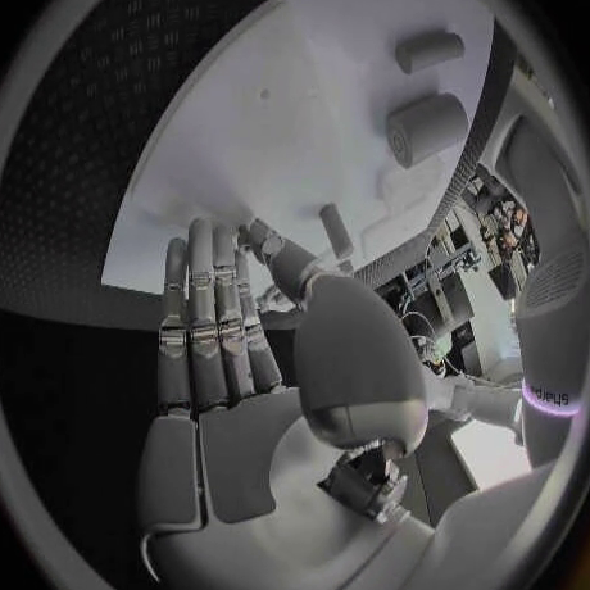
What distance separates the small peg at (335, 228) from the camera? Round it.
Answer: 13 cm.
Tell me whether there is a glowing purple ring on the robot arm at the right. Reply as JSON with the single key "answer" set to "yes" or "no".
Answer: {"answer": "yes"}
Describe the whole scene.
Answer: A grey robotic hand with jointed fingers reaches toward a pale board that has several grey cylindrical pieces on it. Another robot arm with a glowing purple ring is at the right, and a cluttered area with cables and equipment is visible behind it. The view is through a round, wide-angle lens with dark edges.
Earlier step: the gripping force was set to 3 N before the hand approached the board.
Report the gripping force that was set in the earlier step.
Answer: The gripping force was set to 3 N.
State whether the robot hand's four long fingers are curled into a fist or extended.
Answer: Extended
